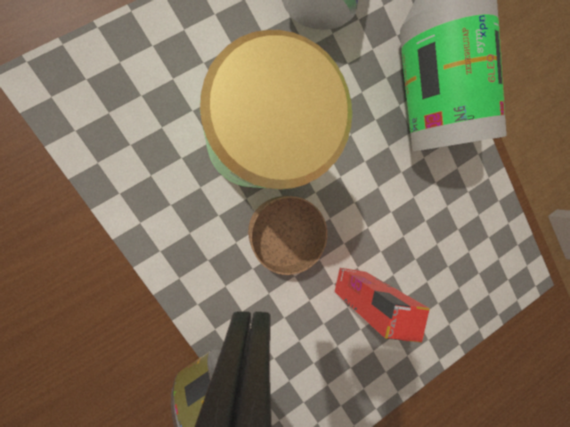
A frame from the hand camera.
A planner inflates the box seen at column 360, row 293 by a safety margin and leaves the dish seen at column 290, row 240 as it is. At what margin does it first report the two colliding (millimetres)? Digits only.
30
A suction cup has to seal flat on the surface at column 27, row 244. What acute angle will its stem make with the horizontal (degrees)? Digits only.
90
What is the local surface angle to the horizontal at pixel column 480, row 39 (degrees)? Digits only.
4
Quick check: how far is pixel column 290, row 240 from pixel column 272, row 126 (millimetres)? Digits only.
142
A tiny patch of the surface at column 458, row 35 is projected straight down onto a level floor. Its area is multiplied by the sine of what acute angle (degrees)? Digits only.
61
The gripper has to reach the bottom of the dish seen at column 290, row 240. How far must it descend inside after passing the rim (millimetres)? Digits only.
19
